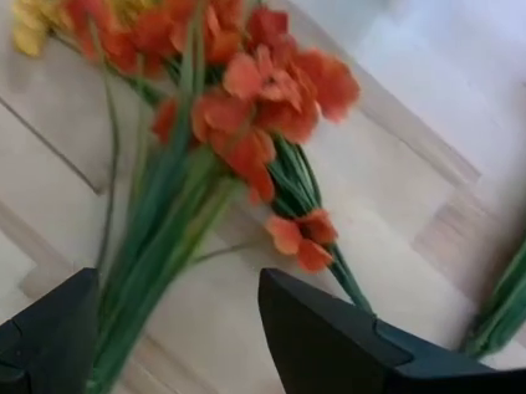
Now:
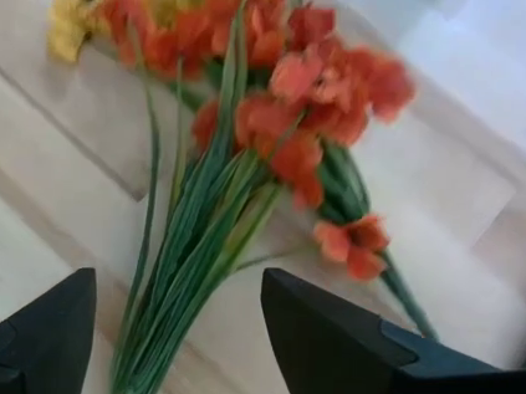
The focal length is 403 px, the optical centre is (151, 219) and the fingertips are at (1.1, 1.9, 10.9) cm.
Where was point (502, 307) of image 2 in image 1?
[441, 298]
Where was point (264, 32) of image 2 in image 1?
[221, 33]
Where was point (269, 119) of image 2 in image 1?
[224, 117]
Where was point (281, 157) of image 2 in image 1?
[236, 153]
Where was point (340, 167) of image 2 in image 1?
[292, 162]
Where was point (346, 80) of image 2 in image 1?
[296, 80]
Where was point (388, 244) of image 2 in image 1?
[336, 237]
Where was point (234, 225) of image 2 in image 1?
[191, 219]
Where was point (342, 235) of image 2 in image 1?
[293, 229]
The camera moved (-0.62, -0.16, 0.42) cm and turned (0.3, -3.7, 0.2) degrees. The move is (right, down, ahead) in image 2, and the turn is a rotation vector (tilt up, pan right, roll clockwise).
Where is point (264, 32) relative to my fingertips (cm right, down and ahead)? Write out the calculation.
Match in image 1: (221, 33)
Lens distortion: small
Without the rotation = (221, 33) rotated by (-0.3, 3.7, -0.2) degrees = (247, 33)
Parallax in x = 247 - 264 = -17 px
Pixels from centre = 247 - 151 = 96 px
Depth = (focal length * move right - pixels from centre * move ahead) / parallax = (403 * (-0.62) - 96 * 0.42) / (-17) = (-249.86 - 40.32) / (-17) = -290.18 / (-17) = 17.1 cm
Right of the camera = (x - centre x) * depth / focal length = (264 - 151) * 17.1 / 403 = 4.8 cm
Down from the camera = (y - centre y) * depth / focal length = (32 - 219) * 17.1 / 403 = -7.9 cm
From the fingertips = (right, down, depth) - fingertips = (4.8, -7.9, 17.1) - (1.1, 1.9, 10.9) = (3.7, -9.8, 6.2) cm
Between the fingers? no
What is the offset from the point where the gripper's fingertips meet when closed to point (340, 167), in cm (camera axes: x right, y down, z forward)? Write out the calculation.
Match in image 1: (292, 162)
Lens distortion: small
Without the rotation = (292, 162) rotated by (-0.3, 3.7, -0.2) degrees = (322, 162)
Parallax in x = 322 - 340 = -18 px
Pixels from centre = 322 - 151 = 171 px
Depth = (focal length * move right - pixels from centre * move ahead) / parallax = (403 * (-0.62) - 171 * 0.42) / (-18) = (-249.86 - 71.82) / (-18) = -321.68 / (-18) = 17.9 cm
Right of the camera = (x - centre x) * depth / focal length = (340 - 151) * 17.9 / 403 = 8.4 cm
Down from the camera = (y - centre y) * depth / focal length = (167 - 219) * 17.9 / 403 = -2.3 cm
From the fingertips = (right, down, depth) - fingertips = (8.4, -2.3, 17.9) - (1.1, 1.9, 10.9) = (7.3, -4.2, 7.0) cm
Between the fingers? no
